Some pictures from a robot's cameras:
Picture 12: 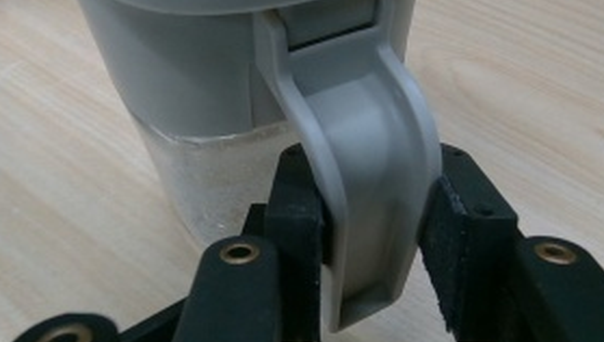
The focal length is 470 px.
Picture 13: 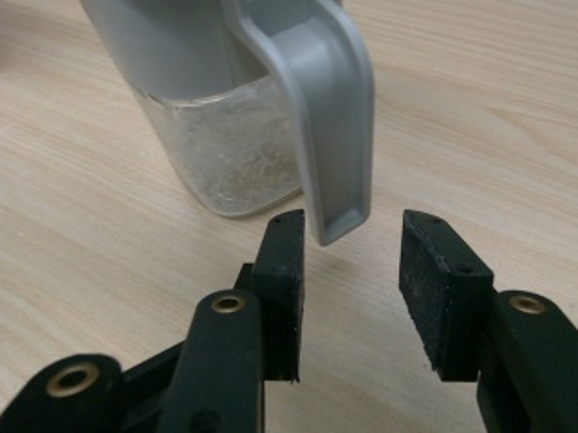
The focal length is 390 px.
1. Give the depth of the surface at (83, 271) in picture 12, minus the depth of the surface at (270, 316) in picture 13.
3.3 inches.
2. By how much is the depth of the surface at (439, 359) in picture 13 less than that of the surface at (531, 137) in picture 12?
4.4 inches.
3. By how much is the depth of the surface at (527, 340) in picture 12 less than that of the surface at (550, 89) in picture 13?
5.0 inches.
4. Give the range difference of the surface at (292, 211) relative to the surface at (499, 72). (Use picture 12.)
About -5.2 inches.
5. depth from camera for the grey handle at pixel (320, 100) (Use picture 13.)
About 3.7 inches.
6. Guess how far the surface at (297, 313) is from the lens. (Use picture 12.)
About 3.1 inches.
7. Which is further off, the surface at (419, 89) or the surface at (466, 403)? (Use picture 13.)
The surface at (419, 89).
